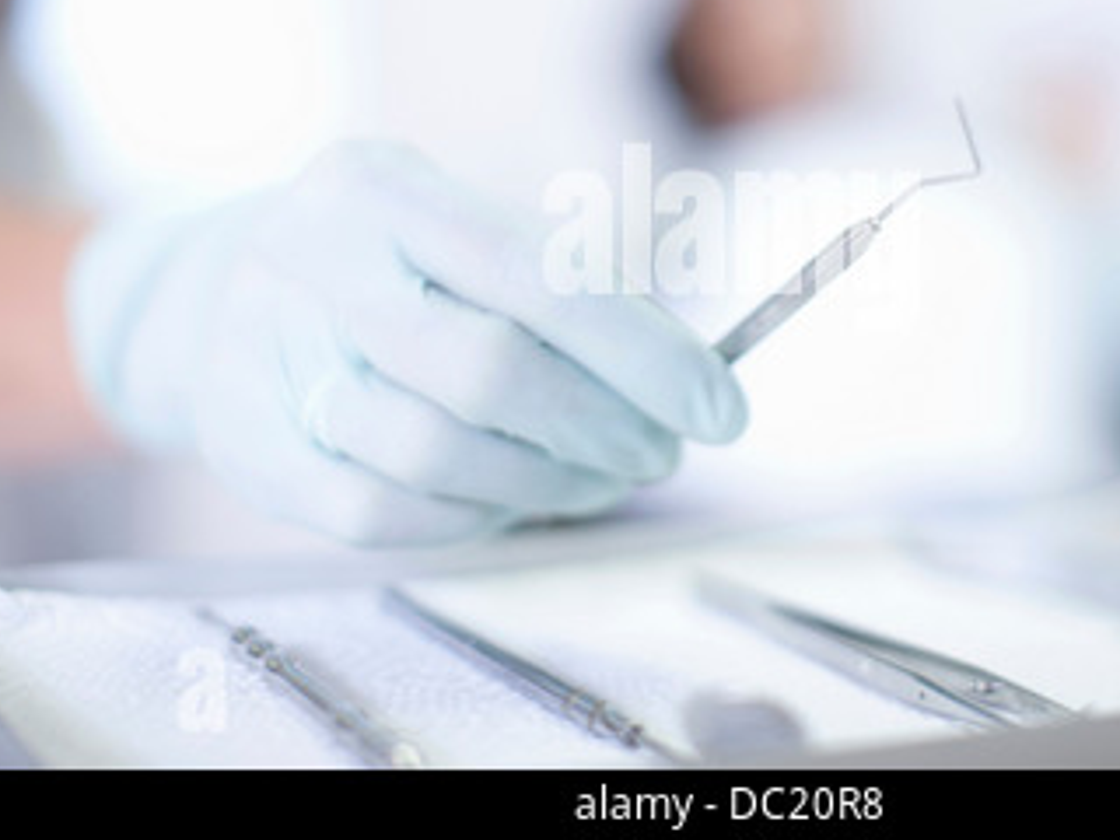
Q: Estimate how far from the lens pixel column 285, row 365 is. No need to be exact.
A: Approx. 668 millimetres.
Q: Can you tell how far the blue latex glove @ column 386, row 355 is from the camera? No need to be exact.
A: Approx. 628 millimetres.
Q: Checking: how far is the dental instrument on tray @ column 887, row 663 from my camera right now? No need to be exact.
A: Approx. 568 millimetres.
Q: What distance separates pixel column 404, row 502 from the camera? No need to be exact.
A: Approx. 643 millimetres.
